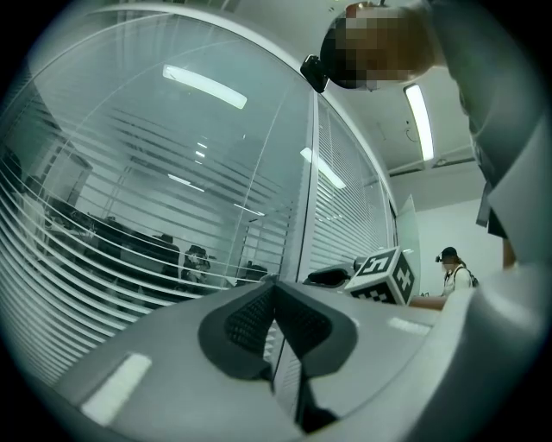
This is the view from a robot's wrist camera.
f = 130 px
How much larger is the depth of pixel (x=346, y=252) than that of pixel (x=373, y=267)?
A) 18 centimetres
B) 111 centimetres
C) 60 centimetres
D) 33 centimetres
D)
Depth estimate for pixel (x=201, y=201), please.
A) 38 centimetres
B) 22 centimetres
B)
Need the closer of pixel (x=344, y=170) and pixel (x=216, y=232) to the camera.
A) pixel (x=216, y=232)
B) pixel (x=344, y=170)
A)
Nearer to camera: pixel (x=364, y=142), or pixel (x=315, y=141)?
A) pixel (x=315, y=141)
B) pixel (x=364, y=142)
A)
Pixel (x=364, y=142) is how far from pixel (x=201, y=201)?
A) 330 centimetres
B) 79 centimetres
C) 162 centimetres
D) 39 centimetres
C)
